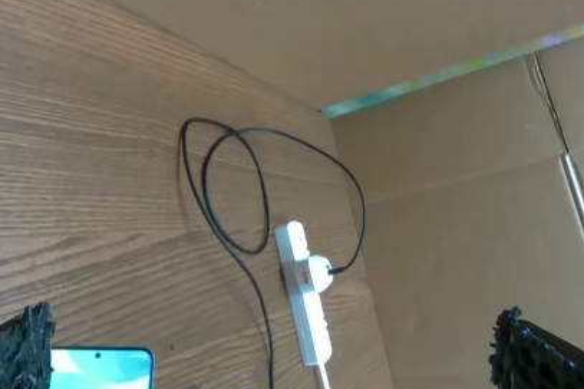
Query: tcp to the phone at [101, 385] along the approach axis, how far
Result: 0.174 meters or so.
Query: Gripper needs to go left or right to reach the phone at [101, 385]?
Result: Left, as far as I can tell.
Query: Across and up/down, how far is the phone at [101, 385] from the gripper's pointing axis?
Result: Go 0.133 meters to the left and 0.228 meters down.
